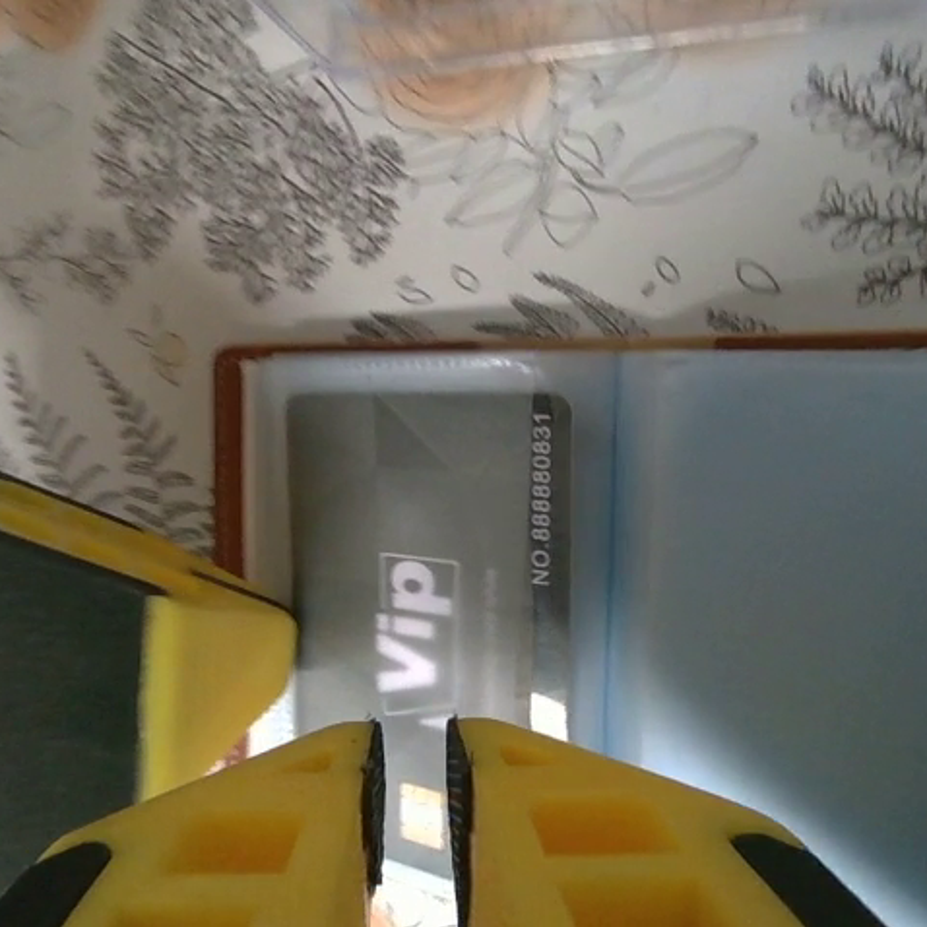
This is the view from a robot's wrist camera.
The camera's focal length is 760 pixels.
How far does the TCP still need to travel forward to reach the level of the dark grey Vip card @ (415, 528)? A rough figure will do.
5 cm

